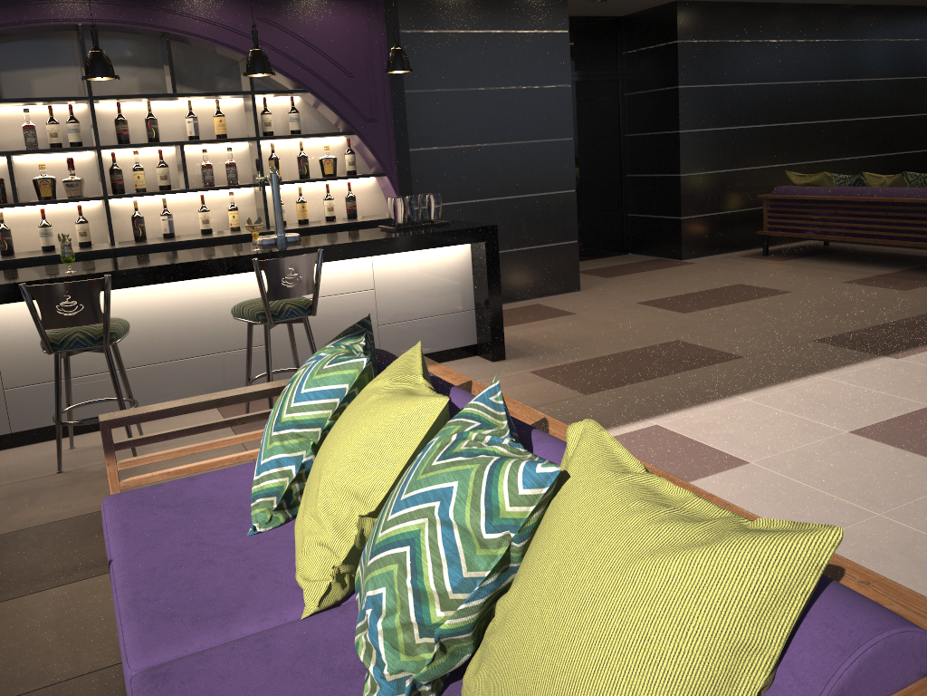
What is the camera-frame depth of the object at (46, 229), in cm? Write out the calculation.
Edge pixels: (41, 207), (49, 251)
Physical span across the view ≈ 30.6 cm
Span in pixels = √((49 - 41)² + (251 - 207)²) = 45 px
Focal length ≈ 800 px
Depth = focal length × physical span / span in pixels = 800 × 30.6 / 45 = 544.0 cm
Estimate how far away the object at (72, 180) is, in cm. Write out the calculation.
Edge pixels: (71, 157), (72, 199)
Physical span across the view ≈ 29.3 cm
Span in pixels = √((72 - 71)² + (199 - 157)²) = 42 px
Depth = focal length × physical span / span in pixels = 800 × 29.3 / 42 = 558.1 cm
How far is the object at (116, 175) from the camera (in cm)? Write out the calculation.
Edge pixels: (112, 152), (119, 194)
Physical span across the view ≈ 30.2 cm
Span in pixels = √((119 - 112)² + (194 - 152)²) = 43 px
Depth = focal length × physical span / span in pixels = 800 × 30.2 / 43 = 561.9 cm
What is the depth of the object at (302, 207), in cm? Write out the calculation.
Edge pixels: (300, 187), (303, 224)
Physical span across the view ≈ 29.6 cm
Span in pixels = √((303 - 300)² + (224 - 187)²) = 37 px
Depth = focal length × physical span / span in pixels = 800 × 29.6 / 37 = 640.0 cm
